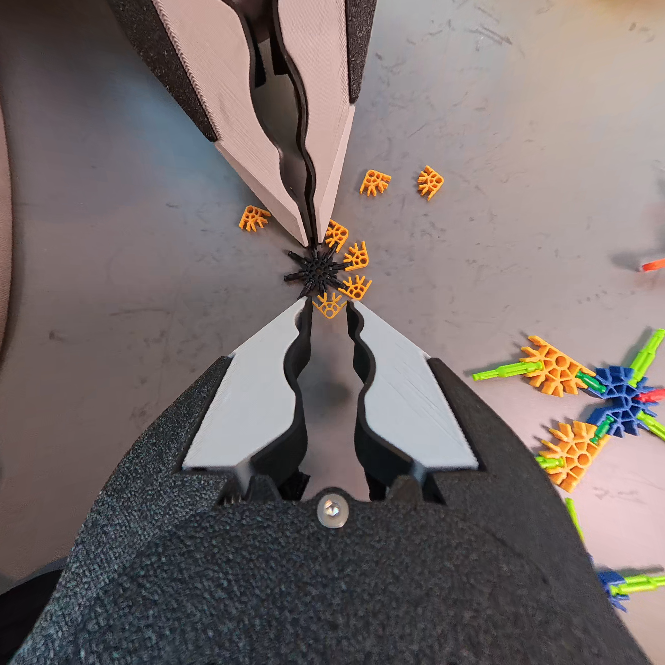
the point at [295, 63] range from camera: 11 cm
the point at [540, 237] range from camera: 16 cm
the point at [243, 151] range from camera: 12 cm
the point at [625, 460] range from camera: 15 cm
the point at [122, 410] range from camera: 16 cm
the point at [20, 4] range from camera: 18 cm
